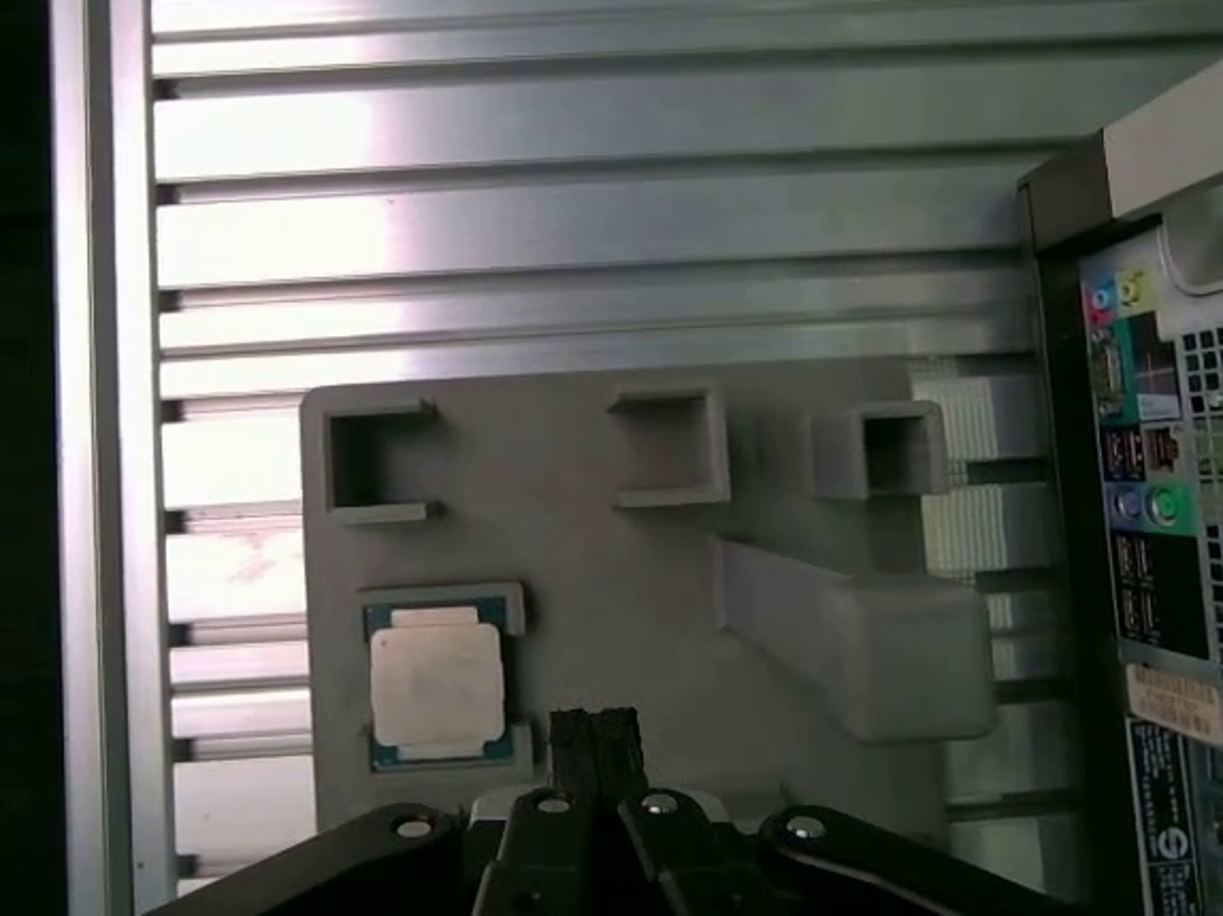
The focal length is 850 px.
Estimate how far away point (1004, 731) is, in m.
0.30
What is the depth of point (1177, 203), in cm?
24.0
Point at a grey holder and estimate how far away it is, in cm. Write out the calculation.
Pixel: (893, 648)
Opposite edges: (840, 722), (865, 575)
Apparent size = √((865 − 840)² + (722 − 575)²) = 149 px
Real size ≈ 2.9 cm
Distance from the camera = focal length × real size ÷ apparent size = 850 × 2.9 ÷ 149 = 16.5 cm
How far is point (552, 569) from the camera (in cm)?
29.4
